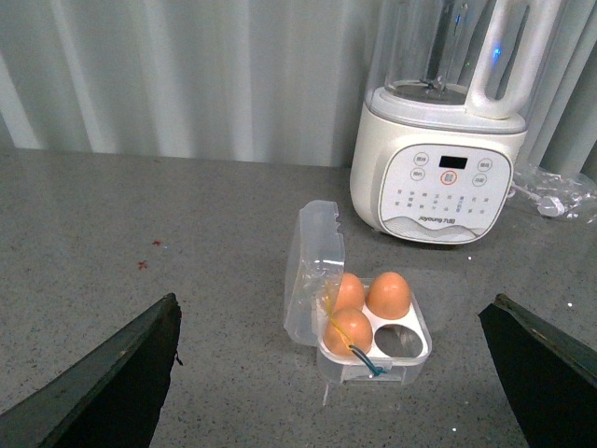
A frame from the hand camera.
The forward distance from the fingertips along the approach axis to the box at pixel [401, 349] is 6 inches.
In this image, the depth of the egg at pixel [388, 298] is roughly 14 inches.
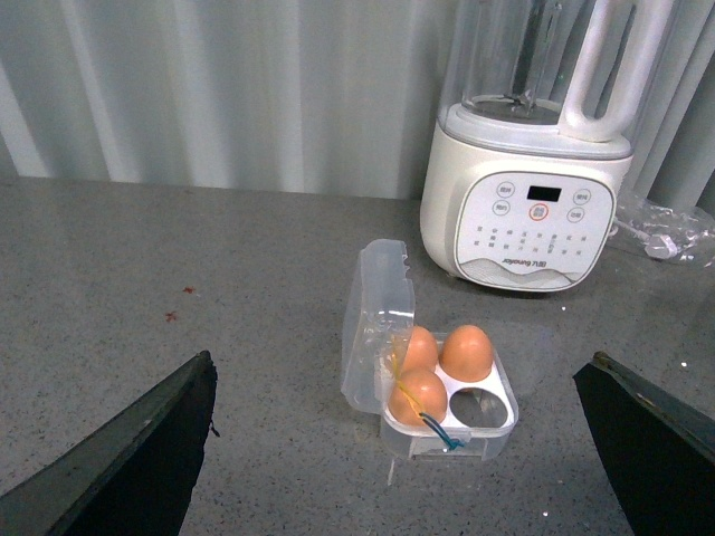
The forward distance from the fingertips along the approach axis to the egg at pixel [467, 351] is 8 inches.
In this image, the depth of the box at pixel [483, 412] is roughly 13 inches.
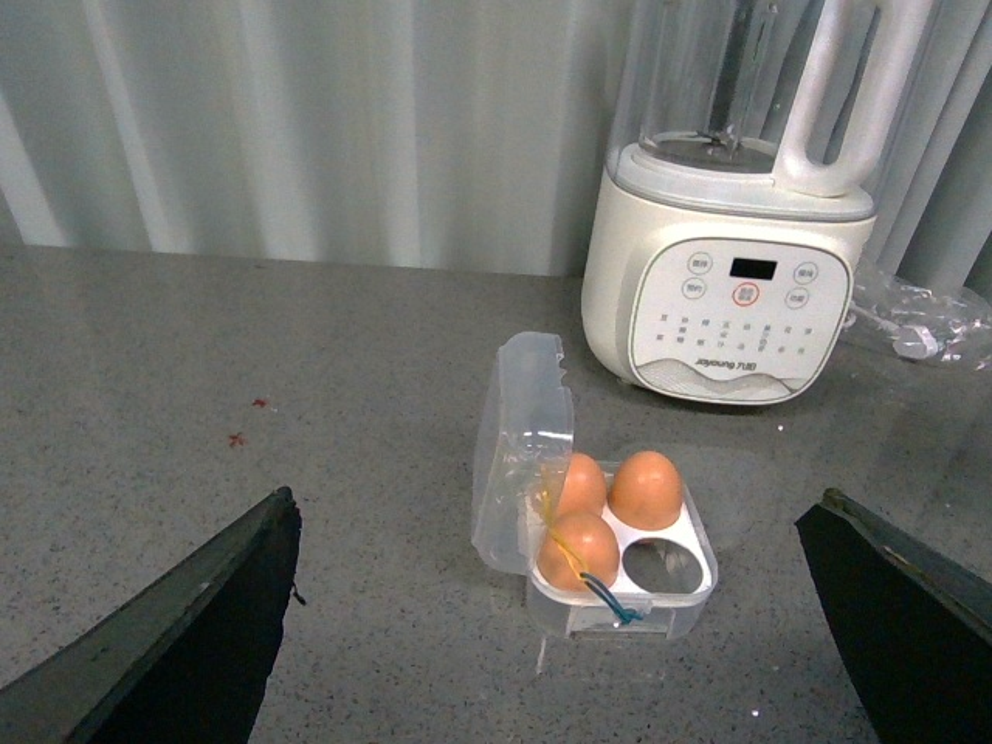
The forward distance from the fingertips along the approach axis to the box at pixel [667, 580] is 6 inches.
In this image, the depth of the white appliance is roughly 16 inches.
